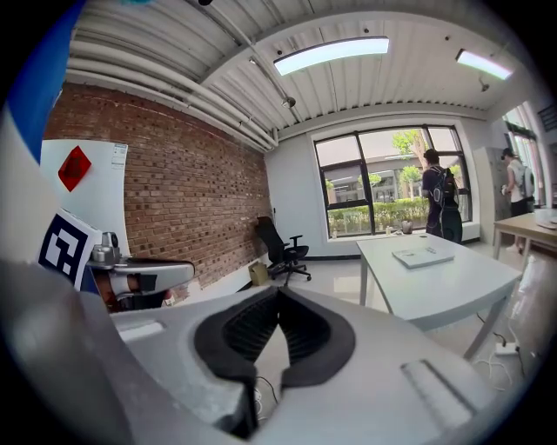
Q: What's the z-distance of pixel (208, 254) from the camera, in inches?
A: Around 57.0 in
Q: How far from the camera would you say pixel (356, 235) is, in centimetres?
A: Around 254.7 cm
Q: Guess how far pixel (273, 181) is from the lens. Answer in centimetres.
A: Around 290.7 cm
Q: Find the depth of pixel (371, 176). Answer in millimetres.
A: Around 2281 mm
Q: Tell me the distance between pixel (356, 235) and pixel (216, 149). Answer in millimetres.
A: Around 3020 mm
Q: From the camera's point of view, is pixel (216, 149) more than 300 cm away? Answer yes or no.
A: No
